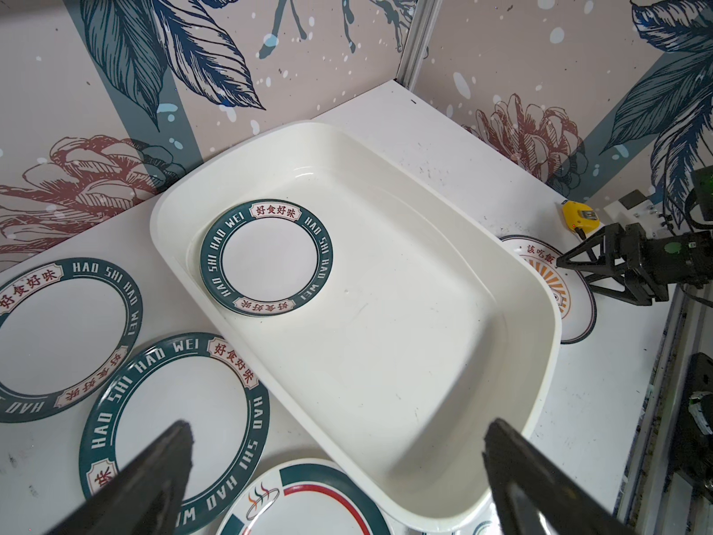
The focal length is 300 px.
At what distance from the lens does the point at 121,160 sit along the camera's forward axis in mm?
403

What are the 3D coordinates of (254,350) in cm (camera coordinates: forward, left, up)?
(36.5, 12.7, -9.5)

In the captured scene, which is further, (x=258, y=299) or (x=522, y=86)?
(x=522, y=86)

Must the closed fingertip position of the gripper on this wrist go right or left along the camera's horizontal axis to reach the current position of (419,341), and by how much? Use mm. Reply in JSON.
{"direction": "right", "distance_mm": 90}

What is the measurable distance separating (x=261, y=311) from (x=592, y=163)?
0.701 meters

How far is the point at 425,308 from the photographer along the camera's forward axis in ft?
1.465

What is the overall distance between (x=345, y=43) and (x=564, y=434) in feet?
2.315

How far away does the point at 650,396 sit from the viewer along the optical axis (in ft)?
1.513

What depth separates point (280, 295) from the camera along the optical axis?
0.395 metres

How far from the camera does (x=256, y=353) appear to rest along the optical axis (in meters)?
0.363

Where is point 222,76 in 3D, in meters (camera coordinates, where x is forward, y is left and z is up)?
(0.445, 0.208, 0.275)

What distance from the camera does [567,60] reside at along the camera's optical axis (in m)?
0.572

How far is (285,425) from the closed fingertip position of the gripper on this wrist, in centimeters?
27.8

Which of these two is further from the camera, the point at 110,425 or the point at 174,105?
the point at 174,105

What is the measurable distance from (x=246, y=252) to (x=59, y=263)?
0.229 metres

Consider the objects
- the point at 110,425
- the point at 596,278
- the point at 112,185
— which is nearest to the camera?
the point at 110,425

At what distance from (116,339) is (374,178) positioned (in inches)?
15.97

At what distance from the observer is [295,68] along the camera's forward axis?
1.772ft

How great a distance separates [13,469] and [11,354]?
112 mm

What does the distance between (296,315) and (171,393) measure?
0.164 metres

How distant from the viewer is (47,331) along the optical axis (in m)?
0.328

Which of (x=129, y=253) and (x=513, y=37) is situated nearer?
(x=129, y=253)

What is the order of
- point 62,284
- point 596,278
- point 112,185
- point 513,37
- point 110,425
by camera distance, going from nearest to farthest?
point 110,425 < point 62,284 < point 112,185 < point 596,278 < point 513,37

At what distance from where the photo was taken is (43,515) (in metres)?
0.262

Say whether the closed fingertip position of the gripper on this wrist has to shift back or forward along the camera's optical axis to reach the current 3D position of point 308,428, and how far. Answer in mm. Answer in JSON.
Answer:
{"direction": "forward", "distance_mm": 166}

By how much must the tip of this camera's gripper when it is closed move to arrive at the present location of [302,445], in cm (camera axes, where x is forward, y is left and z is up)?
(23.5, 5.4, -13.4)

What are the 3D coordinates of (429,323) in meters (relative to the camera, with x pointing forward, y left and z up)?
(0.437, -0.102, -0.073)
